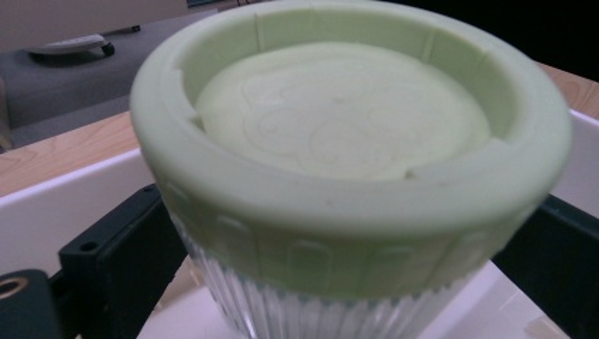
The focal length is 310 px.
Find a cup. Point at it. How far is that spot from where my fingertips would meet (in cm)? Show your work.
Where the fingertips would meet: pixel (325, 190), depth ≈ 11.4 cm
Cup: pixel (352, 129), depth ≈ 6.2 cm
Forward = object depth - fingertip depth = 6.2 - 11.4 = -5.2 cm
Right of the fingertips ≈ 0.1 cm
Down from the fingertips ≈ -1.6 cm
Straight-line distance = √(forward² + right² + down²) = √((-5.2)² + 0.1² + (-1.6)²) = 5.4 cm
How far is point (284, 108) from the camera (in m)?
0.067
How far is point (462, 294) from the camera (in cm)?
16.7
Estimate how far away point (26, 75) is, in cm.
147.4
